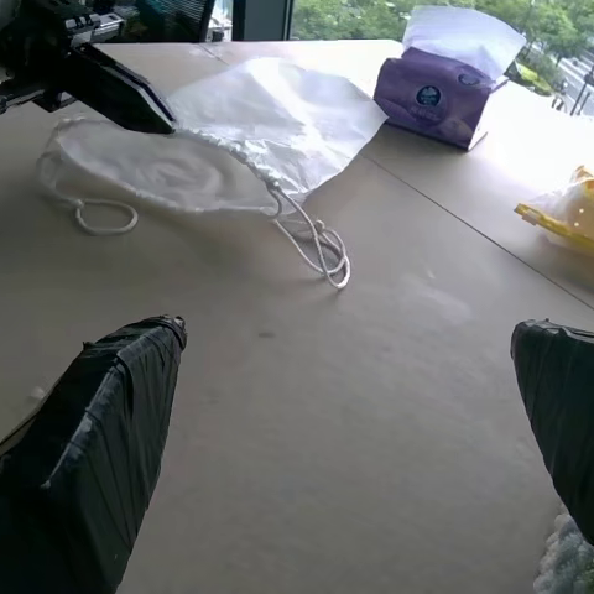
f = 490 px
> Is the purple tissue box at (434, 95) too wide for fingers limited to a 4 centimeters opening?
Yes
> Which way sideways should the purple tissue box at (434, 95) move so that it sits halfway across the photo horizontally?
Left
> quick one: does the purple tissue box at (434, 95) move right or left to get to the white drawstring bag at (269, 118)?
Left
